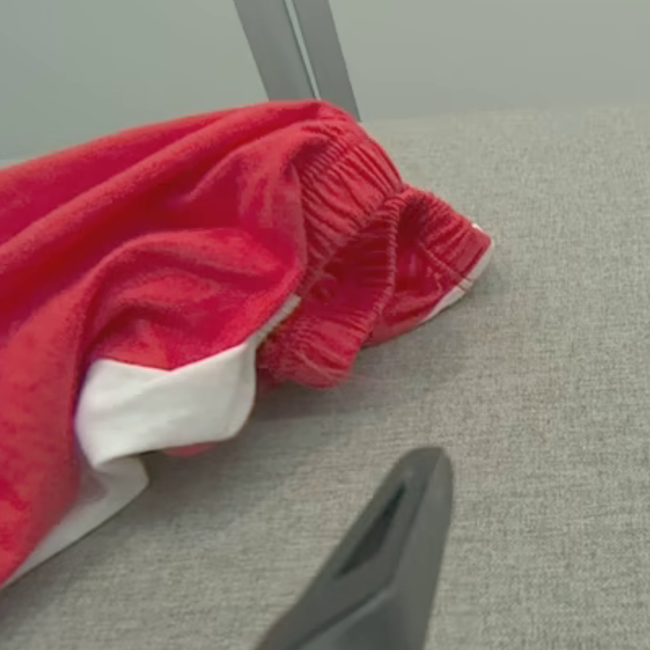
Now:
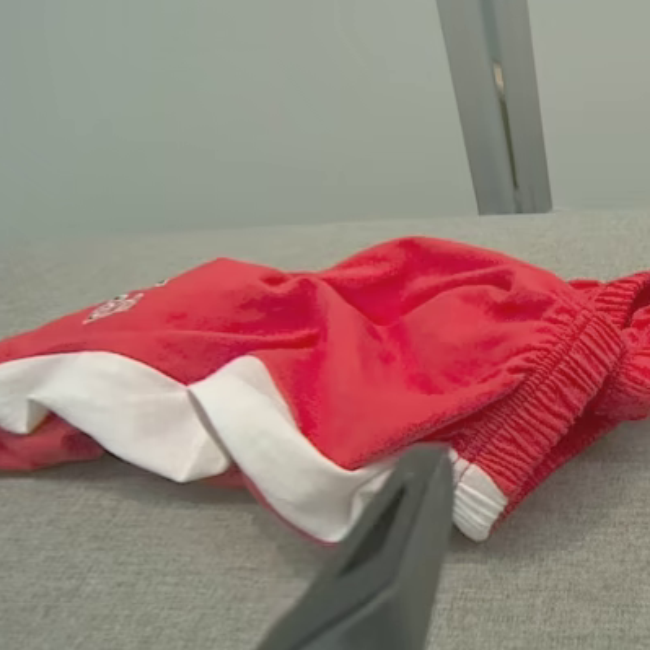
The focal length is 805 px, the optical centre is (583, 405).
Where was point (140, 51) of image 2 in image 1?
out of view
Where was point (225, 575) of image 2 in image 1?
out of view
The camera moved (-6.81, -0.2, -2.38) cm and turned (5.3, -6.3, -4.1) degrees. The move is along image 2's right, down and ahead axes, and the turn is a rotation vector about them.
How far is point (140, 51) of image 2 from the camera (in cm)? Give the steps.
In image 1: out of view, so can't triangulate
Depth ≈ 70.9 cm
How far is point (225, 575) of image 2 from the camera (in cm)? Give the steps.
In image 1: out of view, so can't triangulate
Depth ≈ 23.2 cm
